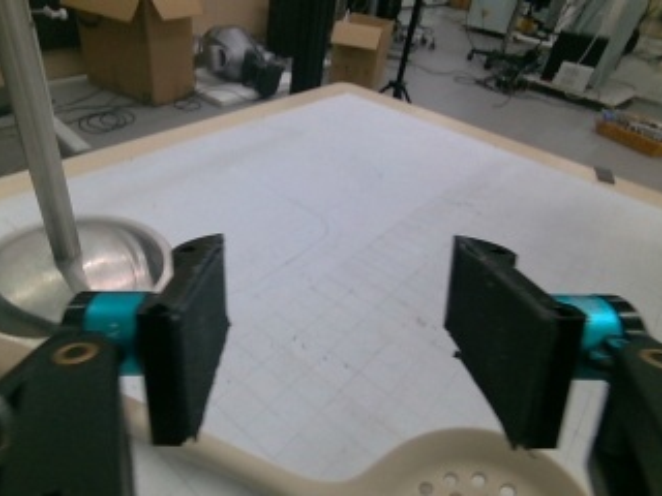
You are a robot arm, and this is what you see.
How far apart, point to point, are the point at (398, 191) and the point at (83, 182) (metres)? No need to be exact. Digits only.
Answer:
0.32
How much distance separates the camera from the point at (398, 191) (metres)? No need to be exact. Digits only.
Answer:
0.49
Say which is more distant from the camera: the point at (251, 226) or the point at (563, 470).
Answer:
point at (251, 226)
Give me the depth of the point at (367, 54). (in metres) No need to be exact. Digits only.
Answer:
2.74
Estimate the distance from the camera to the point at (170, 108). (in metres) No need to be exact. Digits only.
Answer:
2.22
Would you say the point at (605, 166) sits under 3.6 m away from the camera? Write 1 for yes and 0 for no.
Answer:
1
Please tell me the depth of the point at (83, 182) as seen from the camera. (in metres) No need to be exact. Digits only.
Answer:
0.41
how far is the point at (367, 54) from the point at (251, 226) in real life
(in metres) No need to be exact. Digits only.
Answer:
2.63
